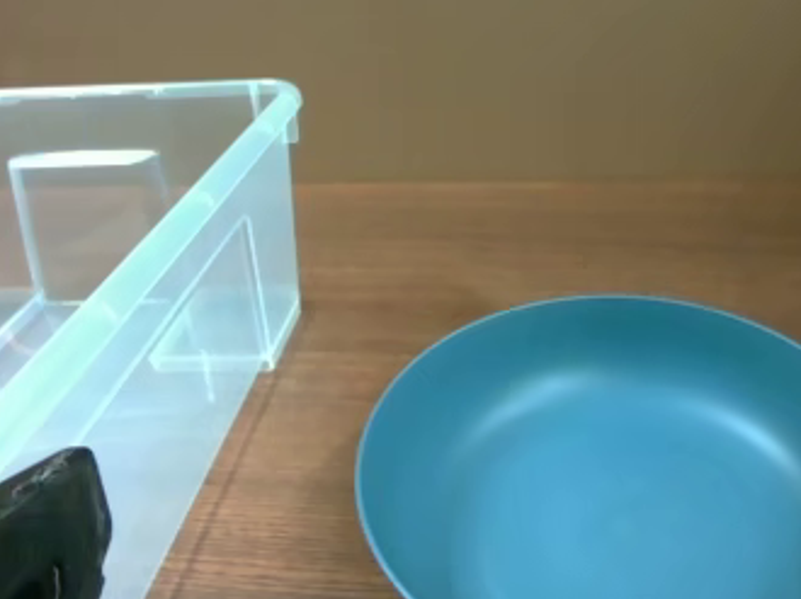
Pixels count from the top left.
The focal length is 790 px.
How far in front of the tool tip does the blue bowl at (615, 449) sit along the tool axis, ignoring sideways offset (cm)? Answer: I'd say 20.5 centimetres.
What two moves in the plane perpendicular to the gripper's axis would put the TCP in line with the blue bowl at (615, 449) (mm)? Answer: It's 49 millimetres to the right and 178 millimetres down in the gripper's frame.
